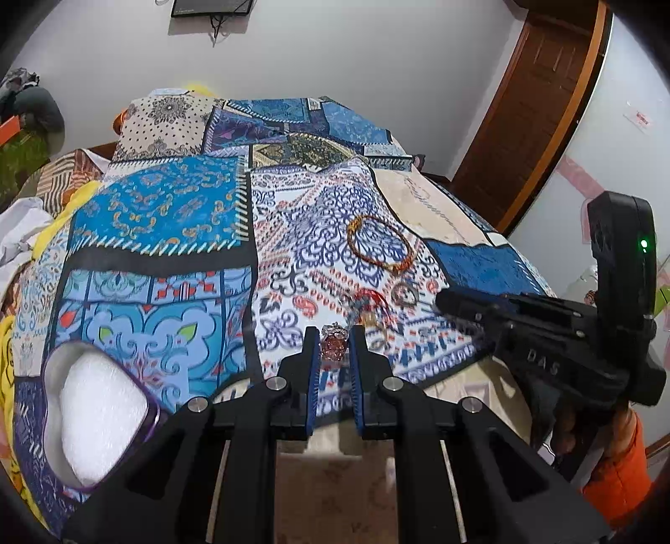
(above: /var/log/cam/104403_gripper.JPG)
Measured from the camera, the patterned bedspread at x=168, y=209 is 236 mm away.
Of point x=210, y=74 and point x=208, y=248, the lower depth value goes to point x=208, y=248.
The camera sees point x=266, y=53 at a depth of 960 mm.
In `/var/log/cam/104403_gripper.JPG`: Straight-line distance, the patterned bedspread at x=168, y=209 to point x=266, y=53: 1309 mm.
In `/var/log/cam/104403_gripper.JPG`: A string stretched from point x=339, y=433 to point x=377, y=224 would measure 193 mm.
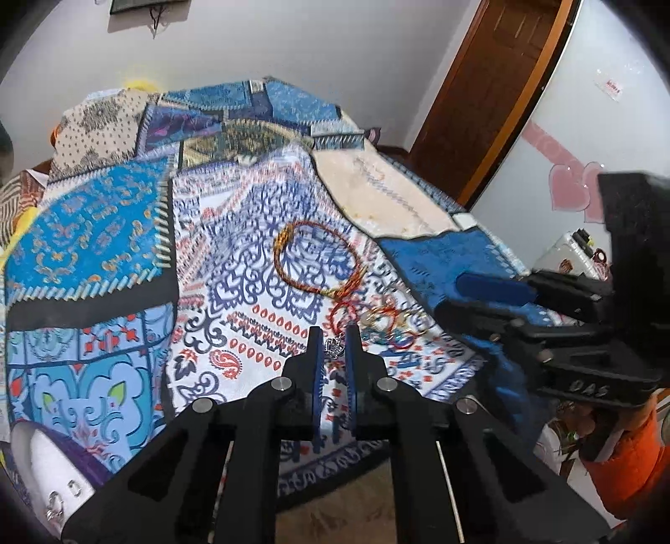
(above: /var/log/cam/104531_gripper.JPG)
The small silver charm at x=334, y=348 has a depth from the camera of 140 mm.
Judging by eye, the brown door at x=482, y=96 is 1304 mm from the camera.
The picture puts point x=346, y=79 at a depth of 1343 mm.
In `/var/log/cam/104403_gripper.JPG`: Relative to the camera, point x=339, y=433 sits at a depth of 102 mm.
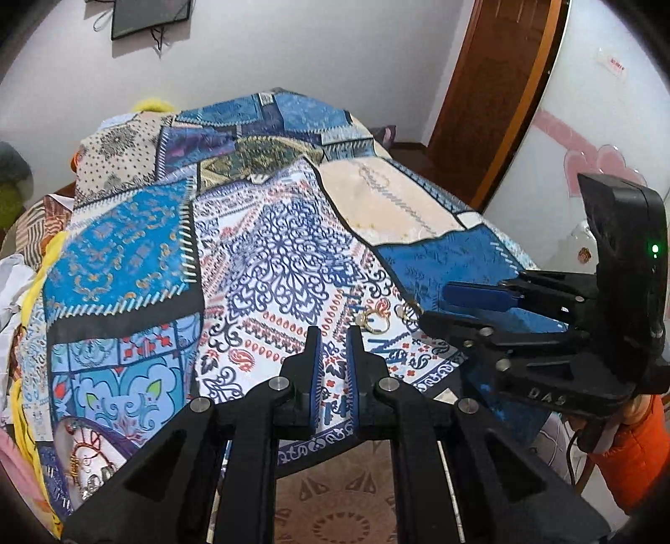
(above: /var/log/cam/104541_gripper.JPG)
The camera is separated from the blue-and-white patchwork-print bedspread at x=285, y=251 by 207 mm.
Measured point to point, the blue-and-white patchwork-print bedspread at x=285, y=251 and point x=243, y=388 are 112 mm apart.
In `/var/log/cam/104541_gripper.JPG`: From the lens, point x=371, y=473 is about 102 mm away.
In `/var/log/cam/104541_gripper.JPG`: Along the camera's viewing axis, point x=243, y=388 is 142 mm out.
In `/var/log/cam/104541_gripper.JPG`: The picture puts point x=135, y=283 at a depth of 209 mm.
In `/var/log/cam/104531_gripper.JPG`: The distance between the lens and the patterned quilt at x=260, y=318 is 138 mm.
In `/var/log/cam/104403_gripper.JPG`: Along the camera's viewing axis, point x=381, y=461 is 93 mm out.
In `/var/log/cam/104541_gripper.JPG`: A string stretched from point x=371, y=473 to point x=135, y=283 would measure 268 mm.
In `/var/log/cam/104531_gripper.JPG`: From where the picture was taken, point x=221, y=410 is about 68 mm away.
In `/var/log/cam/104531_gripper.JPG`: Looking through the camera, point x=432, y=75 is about 1547 mm away.
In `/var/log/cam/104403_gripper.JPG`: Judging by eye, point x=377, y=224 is 247 mm from the camera.
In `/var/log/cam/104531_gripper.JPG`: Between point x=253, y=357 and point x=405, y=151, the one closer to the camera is point x=253, y=357.
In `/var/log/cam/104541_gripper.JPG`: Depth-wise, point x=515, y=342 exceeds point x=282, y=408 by 25 mm.
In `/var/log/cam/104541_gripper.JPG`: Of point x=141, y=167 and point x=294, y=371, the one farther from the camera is point x=141, y=167.
